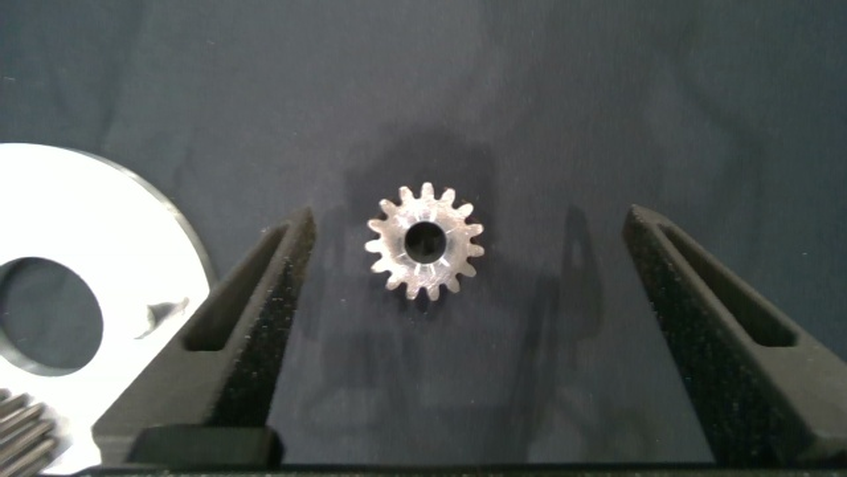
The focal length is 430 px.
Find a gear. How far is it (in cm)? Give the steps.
Location: (437, 231)
Opposite edges: (424, 184), (424, 288)
Span in the image = 288 - 184 = 104 px
Actual span ≈ 3.9 cm
Depth = focal length · actual span / span in the image = 430 · 3.9 / 104 = 16.1 cm
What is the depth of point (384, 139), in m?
0.171
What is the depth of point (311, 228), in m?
0.130
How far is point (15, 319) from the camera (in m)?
0.180
